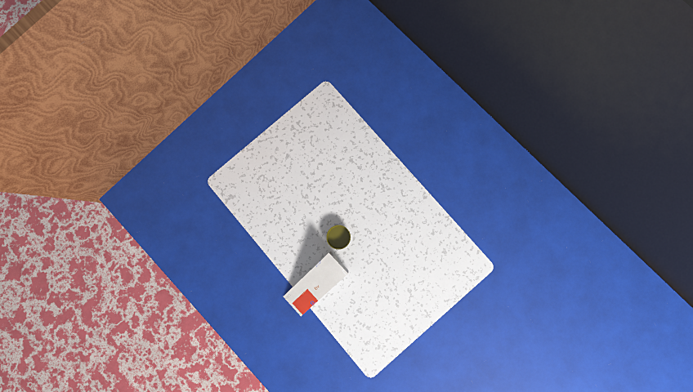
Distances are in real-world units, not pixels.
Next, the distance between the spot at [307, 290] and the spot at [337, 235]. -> 15cm
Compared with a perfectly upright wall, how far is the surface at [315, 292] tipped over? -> 69°
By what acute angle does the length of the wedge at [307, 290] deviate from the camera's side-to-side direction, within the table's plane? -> 43°
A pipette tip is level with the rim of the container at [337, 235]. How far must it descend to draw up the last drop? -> 2cm
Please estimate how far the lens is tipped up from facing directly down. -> 6°
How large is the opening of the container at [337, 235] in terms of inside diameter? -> 6cm
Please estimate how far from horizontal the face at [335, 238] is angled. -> 0°
